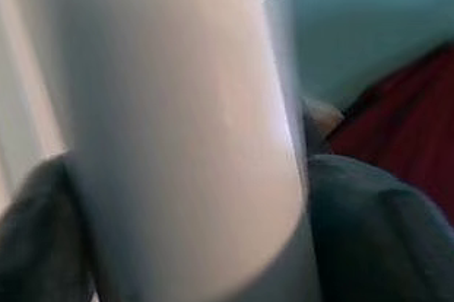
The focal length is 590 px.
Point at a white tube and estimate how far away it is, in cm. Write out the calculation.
Pixel: (194, 197)
Edge pixels: (76, 168), (290, 132)
Apparent span = √((290 - 76)² + (168 - 132)²) = 217 px
Physical span ≈ 2.8 cm
Depth = focal length · physical span / apparent span = 590 · 2.8 / 217 = 7.6 cm
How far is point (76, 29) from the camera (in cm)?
7.4
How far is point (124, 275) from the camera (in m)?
0.076
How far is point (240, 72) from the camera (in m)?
0.072
